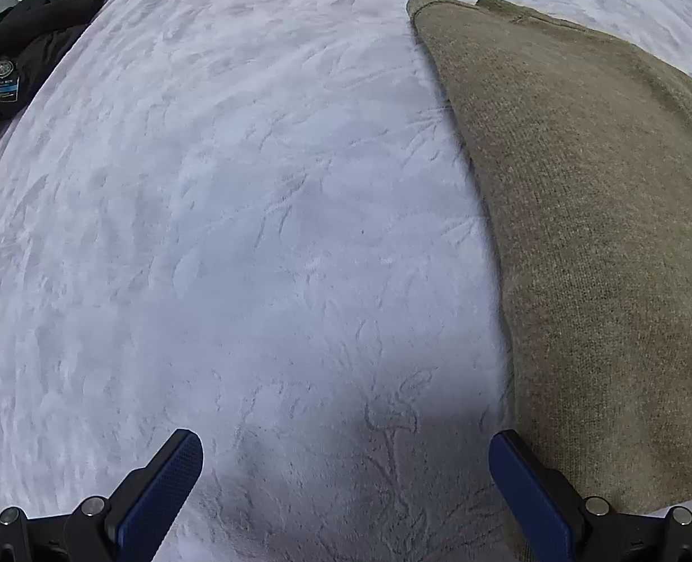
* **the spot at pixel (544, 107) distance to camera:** 10.3 cm.
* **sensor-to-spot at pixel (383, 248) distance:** 12.6 cm.
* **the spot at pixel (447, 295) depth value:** 11.9 cm.
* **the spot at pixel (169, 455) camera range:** 8.0 cm.
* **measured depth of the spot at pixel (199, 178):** 15.6 cm.
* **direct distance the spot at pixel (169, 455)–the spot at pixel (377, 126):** 14.8 cm.
